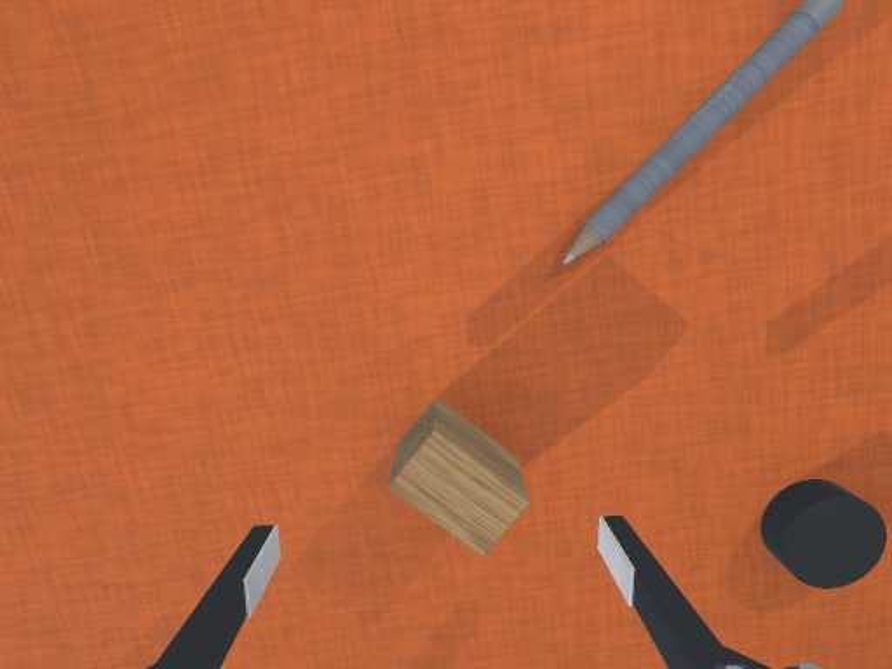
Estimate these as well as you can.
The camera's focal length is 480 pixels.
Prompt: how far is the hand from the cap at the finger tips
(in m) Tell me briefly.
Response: About 0.150 m from the cap.

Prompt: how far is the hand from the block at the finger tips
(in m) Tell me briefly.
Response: About 0.020 m from the block.

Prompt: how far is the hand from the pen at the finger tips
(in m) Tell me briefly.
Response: About 0.163 m from the pen.

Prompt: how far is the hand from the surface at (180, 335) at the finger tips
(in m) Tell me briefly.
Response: About 0.123 m from the surface at (180, 335).

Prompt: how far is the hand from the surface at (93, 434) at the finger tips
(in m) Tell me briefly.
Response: About 0.146 m from the surface at (93, 434).

